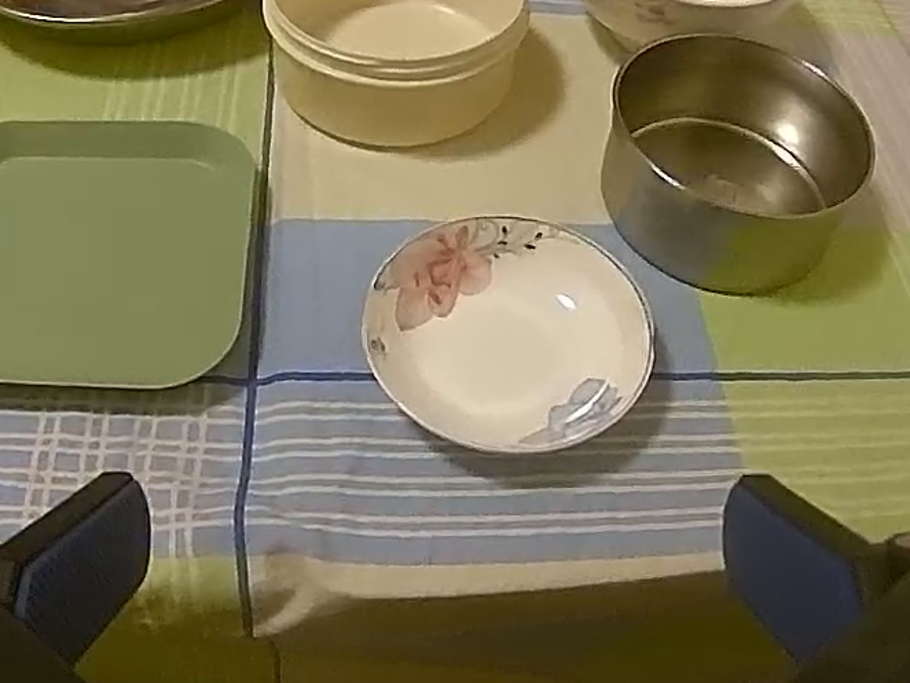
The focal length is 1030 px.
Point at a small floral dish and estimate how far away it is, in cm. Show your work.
Location: (510, 327)
Opposite edges: (363, 336), (653, 336)
Span in the image = 653 − 363 = 290 px
Actual span ≈ 10.4 cm
Depth = focal length × actual span ÷ span in the image = 1030 × 10.4 ÷ 290 = 36.9 cm
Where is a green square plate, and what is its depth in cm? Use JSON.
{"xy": [81, 256], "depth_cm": 39.8}
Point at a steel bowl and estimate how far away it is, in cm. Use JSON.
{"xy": [737, 160], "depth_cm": 45.5}
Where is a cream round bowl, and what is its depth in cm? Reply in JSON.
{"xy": [397, 29], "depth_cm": 50.5}
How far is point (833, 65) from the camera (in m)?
0.512
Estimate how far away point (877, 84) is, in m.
0.505
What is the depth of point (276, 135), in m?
0.455
